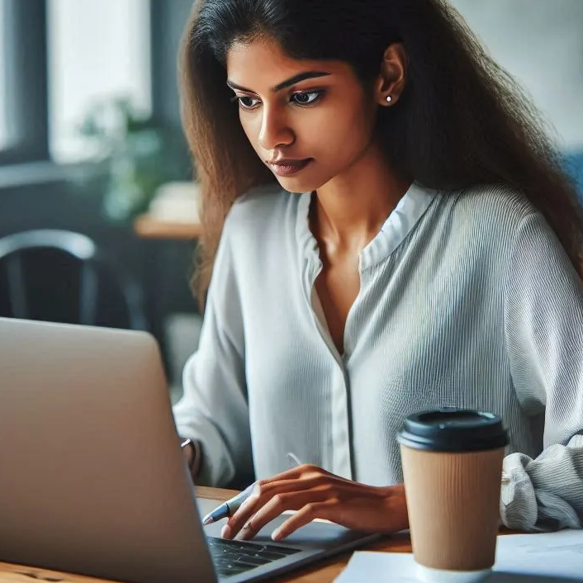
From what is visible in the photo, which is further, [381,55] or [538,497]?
[381,55]

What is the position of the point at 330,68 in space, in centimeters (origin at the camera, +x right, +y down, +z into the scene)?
(5, -26, 149)

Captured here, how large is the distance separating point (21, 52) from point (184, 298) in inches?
50.4

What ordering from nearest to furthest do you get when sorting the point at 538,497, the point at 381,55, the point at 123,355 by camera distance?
the point at 123,355
the point at 538,497
the point at 381,55

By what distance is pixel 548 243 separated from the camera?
1510 millimetres

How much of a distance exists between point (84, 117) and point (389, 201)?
3.10 meters

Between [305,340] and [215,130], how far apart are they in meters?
0.31

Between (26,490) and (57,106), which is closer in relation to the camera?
(26,490)

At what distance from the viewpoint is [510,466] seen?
130 cm

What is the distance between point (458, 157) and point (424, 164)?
0.14 ft

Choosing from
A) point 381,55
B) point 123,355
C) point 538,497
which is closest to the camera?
point 123,355

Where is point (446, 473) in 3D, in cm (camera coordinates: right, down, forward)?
(12, 14, 102)

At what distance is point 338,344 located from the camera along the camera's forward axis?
1.66 metres

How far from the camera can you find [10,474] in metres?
1.13

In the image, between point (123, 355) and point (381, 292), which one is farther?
point (381, 292)

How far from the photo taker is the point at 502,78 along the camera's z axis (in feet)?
5.41

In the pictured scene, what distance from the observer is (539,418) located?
5.31 feet

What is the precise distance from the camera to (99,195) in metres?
4.96

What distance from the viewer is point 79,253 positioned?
3193 millimetres

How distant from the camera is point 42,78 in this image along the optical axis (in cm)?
467

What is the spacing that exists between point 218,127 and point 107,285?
3212 mm

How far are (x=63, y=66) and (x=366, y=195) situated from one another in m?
3.42

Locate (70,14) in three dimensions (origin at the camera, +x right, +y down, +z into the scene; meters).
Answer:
(-0.84, -1.06, 4.90)
